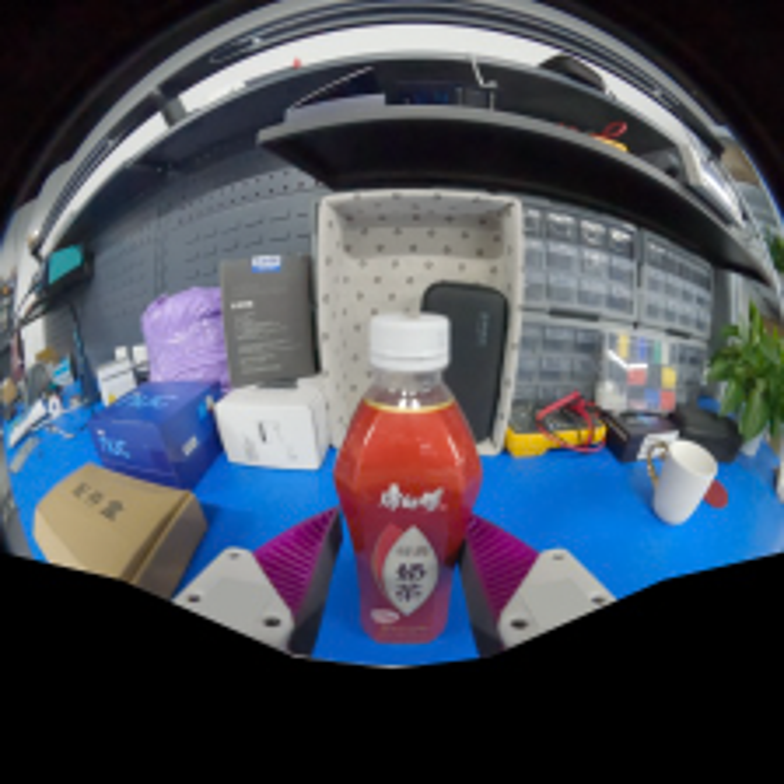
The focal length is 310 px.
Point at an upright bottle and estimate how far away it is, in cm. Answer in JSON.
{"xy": [407, 491], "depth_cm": 11.0}
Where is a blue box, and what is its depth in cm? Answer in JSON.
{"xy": [155, 432], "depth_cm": 28.4}
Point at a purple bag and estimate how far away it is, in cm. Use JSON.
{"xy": [183, 334], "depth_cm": 42.5}
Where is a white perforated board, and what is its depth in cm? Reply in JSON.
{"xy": [421, 253], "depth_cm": 40.8}
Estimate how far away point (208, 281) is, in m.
0.65
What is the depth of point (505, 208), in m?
0.32
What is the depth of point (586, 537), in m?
0.25
